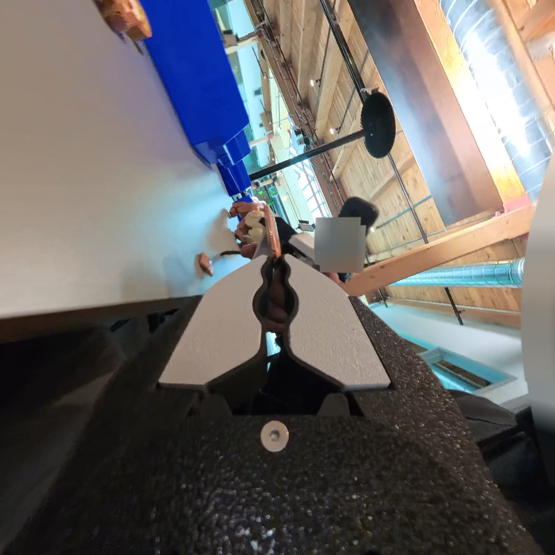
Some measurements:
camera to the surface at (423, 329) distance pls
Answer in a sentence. In this image, the depth of the surface at (423, 329) is roughly 3.620 metres.
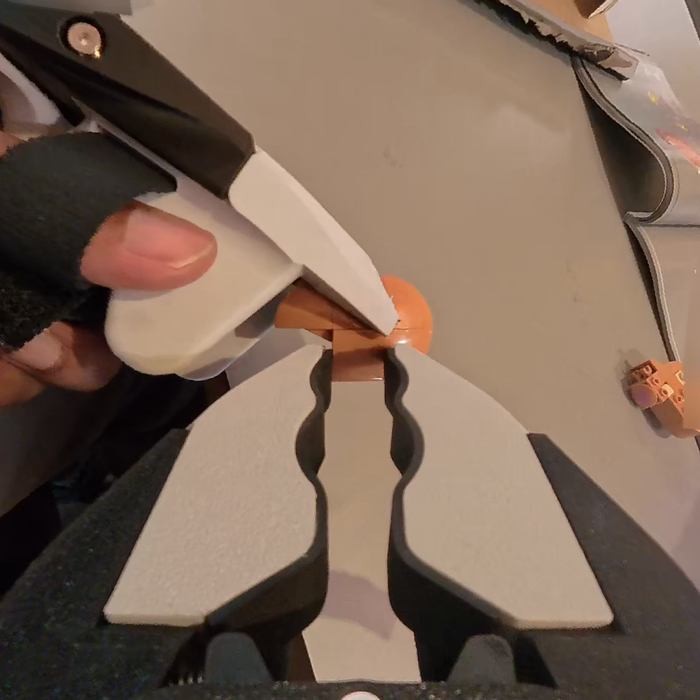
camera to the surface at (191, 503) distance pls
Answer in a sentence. In this image, the depth of the surface at (191, 503) is roughly 0.078 metres.
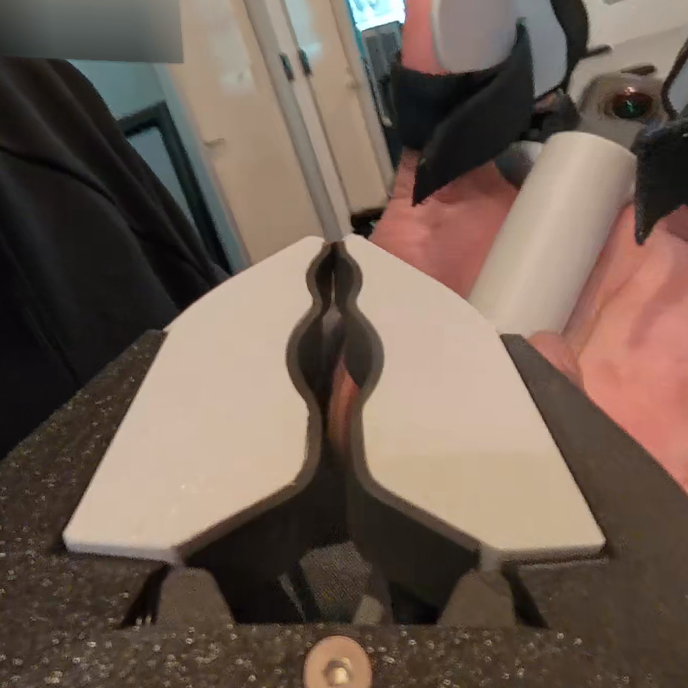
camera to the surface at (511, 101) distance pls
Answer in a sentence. In this image, the depth of the surface at (511, 101) is roughly 0.148 metres.
